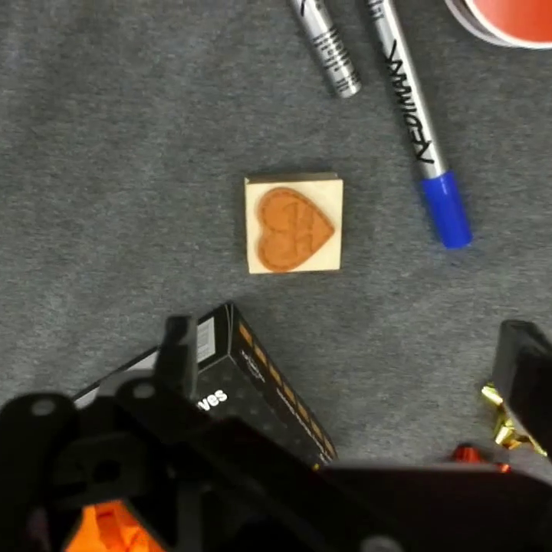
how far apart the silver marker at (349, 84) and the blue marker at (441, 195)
7.9 cm
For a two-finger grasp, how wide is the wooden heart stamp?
4.2 cm
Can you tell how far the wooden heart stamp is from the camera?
30.6 cm
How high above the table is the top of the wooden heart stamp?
2.0 cm
